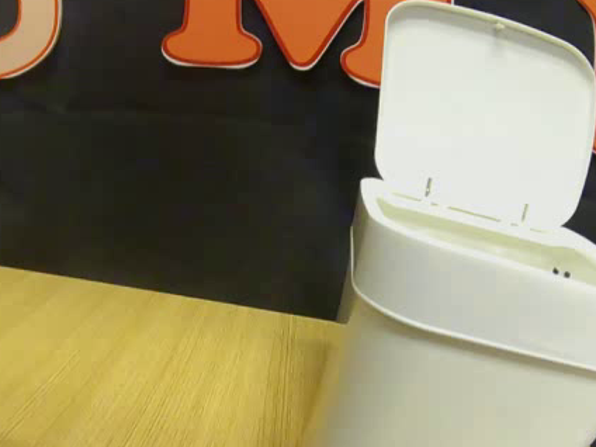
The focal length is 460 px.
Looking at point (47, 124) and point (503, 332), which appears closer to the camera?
point (503, 332)

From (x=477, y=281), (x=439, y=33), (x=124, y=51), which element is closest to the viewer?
(x=477, y=281)

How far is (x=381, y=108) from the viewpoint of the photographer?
1.144 ft

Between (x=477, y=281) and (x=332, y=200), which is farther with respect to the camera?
(x=332, y=200)

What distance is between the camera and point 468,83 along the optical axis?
33.4cm

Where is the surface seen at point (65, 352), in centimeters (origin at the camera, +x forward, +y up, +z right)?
(47.4, -17.6, -28.1)

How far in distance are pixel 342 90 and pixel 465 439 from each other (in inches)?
16.79

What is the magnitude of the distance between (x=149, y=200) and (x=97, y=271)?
0.166m

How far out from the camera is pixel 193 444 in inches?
15.20

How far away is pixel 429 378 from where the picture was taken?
0.216 metres

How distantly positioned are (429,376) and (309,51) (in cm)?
42.0

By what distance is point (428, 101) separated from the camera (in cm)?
34.3

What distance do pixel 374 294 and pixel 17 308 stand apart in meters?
0.544

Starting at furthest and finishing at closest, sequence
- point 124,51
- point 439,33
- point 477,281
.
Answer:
point 124,51 > point 439,33 > point 477,281

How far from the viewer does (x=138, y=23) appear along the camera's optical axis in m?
0.491

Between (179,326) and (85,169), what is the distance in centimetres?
28.2

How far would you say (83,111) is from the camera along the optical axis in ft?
1.771

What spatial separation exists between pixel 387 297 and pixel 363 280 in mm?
18

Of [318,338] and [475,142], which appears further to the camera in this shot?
[318,338]

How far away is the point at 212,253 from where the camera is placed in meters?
0.614

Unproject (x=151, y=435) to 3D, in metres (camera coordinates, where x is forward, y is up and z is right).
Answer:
(0.385, -0.239, -0.137)

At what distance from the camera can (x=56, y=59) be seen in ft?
1.664

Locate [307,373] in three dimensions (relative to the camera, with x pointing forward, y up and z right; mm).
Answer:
(544, -210, 19)
